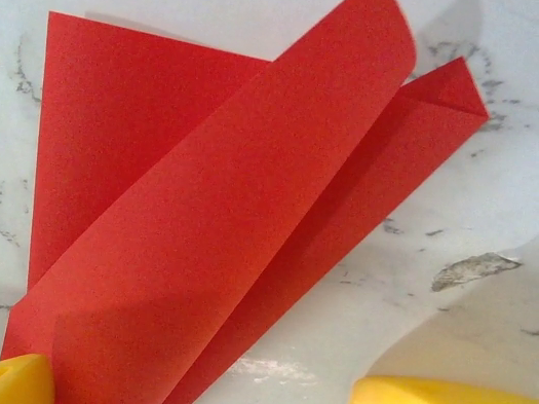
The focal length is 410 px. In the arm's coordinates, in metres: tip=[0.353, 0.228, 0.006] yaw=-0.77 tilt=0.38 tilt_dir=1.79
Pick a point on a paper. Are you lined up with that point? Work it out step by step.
Paper: at (188, 157)
Spot straight below the gripper: (214, 375)
Gap right in the picture ≈ -0.002 m
Gap up in the picture ≈ 0.051 m
Picture right, in the arm's axes = (cos(yaw), sin(yaw)) = (cos(-0.77), sin(-0.77)) = (0.718, -0.696)
Picture up, in the arm's axes = (-sin(yaw), cos(yaw)) = (0.696, 0.718)
Move = gap right · picture right + gap up · picture up = -0.002 · (0.718, -0.696) + 0.051 · (0.696, 0.718) = (0.034, 0.038) m
New position = tip + move = (0.353, 0.228) + (0.034, 0.038) = (0.387, 0.266) m
Length of the move = √(0.034² + 0.038²) = 0.051 m
Lined up (within 0.02 m)? 0.051 ≥ 0.02, so no
